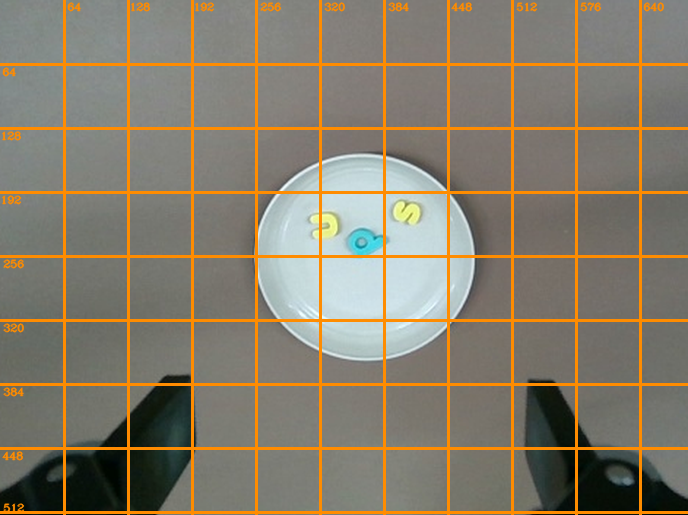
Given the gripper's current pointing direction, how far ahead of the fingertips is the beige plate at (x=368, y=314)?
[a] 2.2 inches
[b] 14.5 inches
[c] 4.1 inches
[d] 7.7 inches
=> b
